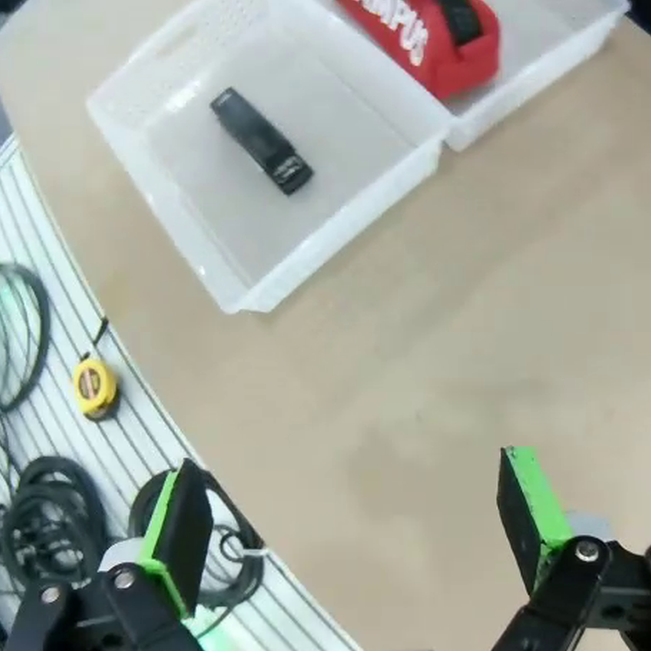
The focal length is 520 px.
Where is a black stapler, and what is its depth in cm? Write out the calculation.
Location: (262, 139)
Edge pixels: (247, 153), (275, 127)
Apparent size = sqrt((275 - 247)^2 + (153 - 127)^2) = 38 px
Real size ≈ 3.2 cm
Depth = focal length * real size / apparent size = 520 * 3.2 / 38 = 43.8 cm
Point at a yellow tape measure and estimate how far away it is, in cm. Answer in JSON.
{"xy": [93, 388], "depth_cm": 55.1}
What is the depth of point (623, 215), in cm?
40.6
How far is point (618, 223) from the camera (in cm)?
40.6
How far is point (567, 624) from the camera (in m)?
0.07
